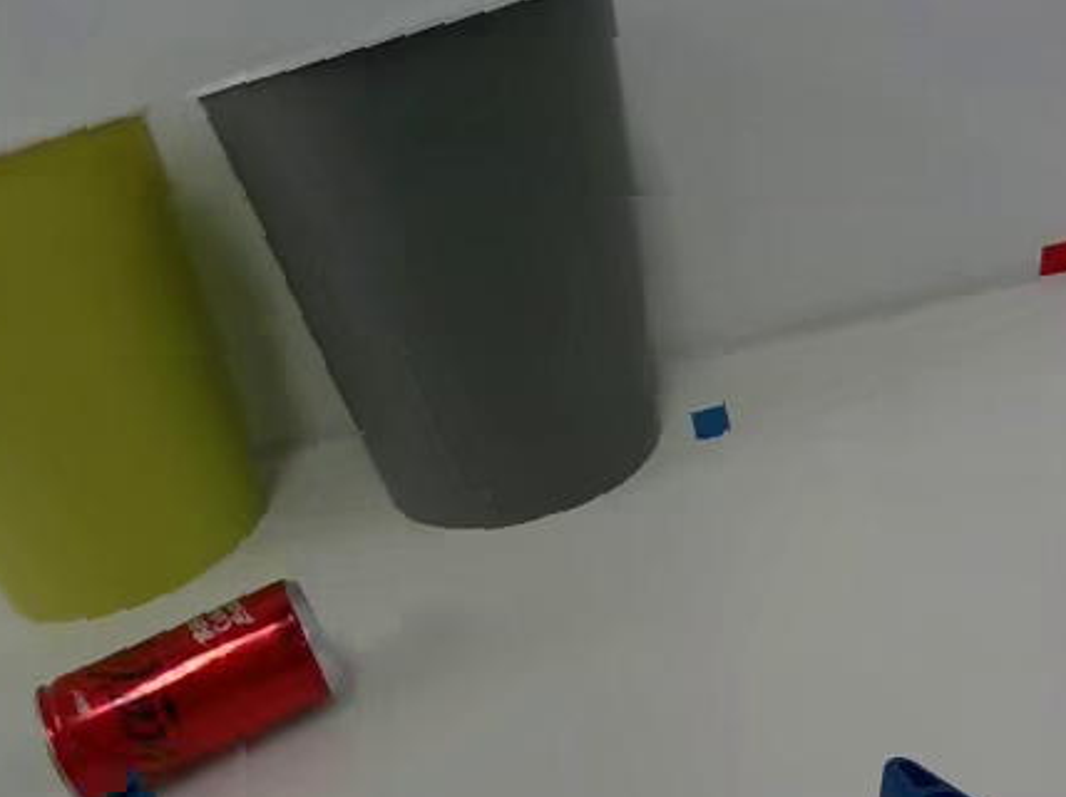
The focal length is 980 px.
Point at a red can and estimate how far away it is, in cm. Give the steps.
Position in the image: (182, 688)
Edge pixels: (53, 756), (326, 635)
Apparent size = sqrt((326 - 53)^2 + (756 - 635)^2) = 299 px
Real size: about 10.4 cm
Depth = focal length * real size / apparent size = 980 * 10.4 / 299 = 34.1 cm
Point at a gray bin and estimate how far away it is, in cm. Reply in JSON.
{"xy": [460, 291], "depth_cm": 42.3}
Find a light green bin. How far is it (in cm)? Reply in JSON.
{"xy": [78, 376], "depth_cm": 45.9}
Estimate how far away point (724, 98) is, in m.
0.54
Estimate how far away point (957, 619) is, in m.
0.34
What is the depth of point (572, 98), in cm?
40.5
